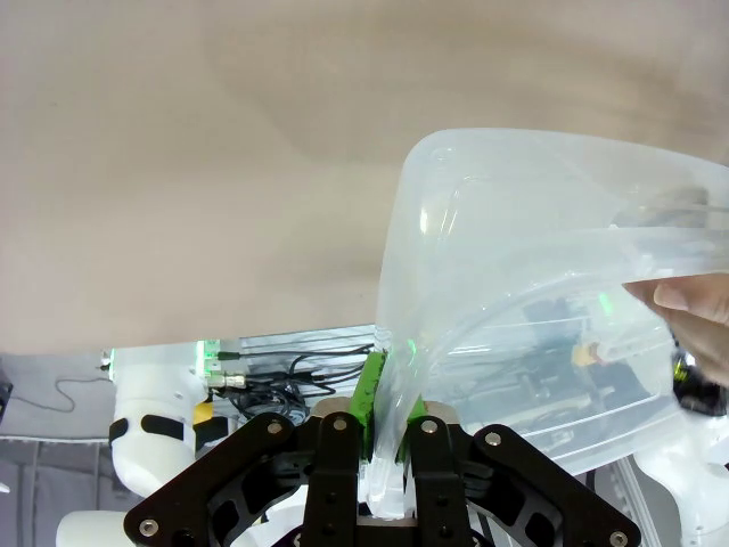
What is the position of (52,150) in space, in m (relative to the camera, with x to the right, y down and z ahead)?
(-0.214, -0.088, 0.217)

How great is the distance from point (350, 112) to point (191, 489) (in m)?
0.23

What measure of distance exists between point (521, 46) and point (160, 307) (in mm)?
367

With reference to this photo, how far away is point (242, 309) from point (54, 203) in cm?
19.7

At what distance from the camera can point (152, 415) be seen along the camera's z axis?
443 millimetres

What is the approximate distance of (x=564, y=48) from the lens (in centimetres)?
23.5

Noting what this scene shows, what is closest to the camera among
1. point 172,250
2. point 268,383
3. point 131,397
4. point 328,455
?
point 328,455

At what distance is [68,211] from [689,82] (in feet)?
1.76

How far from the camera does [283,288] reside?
1.203 ft

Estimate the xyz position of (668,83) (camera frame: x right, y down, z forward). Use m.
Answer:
(0.266, -0.171, 0.262)

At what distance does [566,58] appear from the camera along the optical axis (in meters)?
0.24

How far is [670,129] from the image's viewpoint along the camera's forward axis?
0.988 ft

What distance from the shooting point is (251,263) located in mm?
335

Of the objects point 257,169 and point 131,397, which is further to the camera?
point 131,397

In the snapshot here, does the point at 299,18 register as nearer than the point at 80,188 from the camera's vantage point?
Yes

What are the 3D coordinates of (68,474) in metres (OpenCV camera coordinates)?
(-2.284, 1.507, 2.346)

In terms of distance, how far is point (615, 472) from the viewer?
2452 millimetres

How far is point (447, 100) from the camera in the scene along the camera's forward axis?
0.847ft

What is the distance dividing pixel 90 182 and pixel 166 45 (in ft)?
0.38

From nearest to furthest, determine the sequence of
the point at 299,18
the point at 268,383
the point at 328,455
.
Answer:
the point at 328,455
the point at 299,18
the point at 268,383

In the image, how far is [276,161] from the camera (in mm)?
269

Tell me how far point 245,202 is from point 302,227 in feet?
0.17

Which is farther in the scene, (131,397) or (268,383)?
(268,383)
